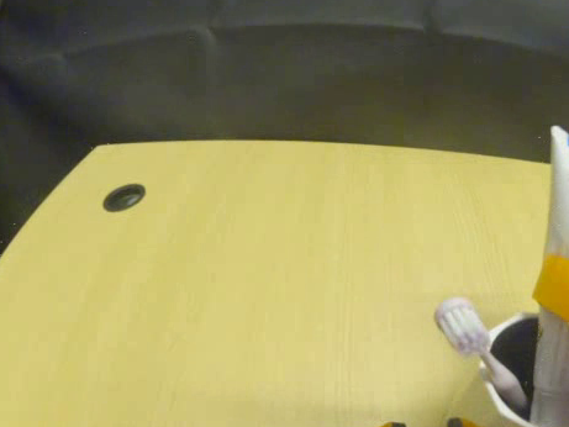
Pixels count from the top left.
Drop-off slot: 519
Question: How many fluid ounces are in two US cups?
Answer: Two US cups equal 16 US fluid ounces.

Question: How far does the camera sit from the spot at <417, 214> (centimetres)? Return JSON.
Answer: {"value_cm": 40.2}

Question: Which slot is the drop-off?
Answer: Slot 519

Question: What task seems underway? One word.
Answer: Tidying

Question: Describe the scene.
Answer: A light wood-look table with a round black fitting near its far left corner stands in front of a dark backdrop. At the lower right, a white cup holds a toothbrush, with a white tube-like item upright at the cup. Orange parts, likely gripper tips, show on the tube and at the bottom edge.

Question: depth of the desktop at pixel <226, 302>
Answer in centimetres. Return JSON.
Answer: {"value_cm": 31.9}

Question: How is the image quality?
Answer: Slightly blurry and grainy

